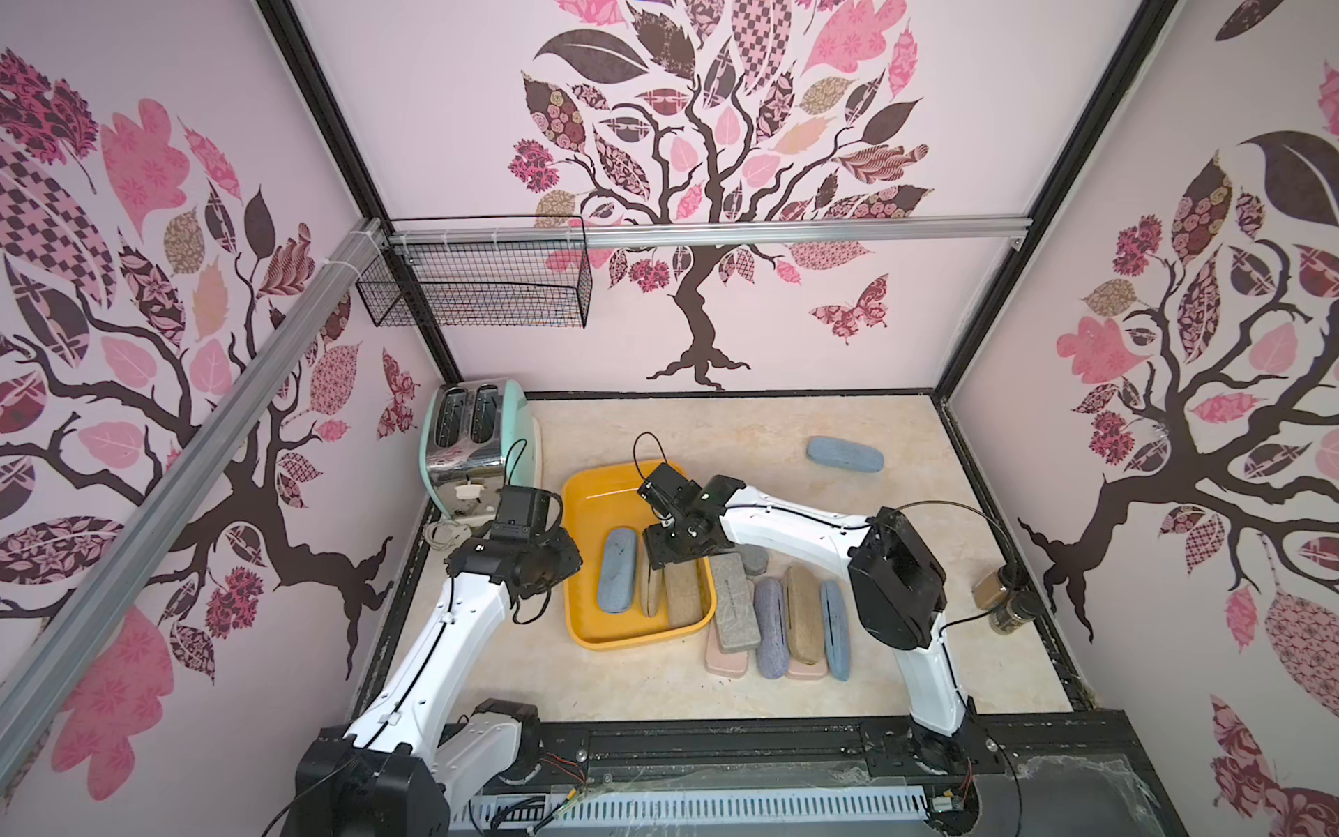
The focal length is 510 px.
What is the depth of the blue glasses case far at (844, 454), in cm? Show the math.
Edge pixels: (805, 445), (882, 464)
True span ≈ 16.3 cm
Apparent span = √((882 − 805)² + (464 − 445)²) = 79 px
Depth = focal length × true span ÷ apparent span = 510 × 16.3 ÷ 79 = 105.2 cm
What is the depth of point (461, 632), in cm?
48.6
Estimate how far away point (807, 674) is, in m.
0.80
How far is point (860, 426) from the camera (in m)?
1.18
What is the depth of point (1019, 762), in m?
0.75
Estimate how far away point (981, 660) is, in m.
0.85
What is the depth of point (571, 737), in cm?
76.2
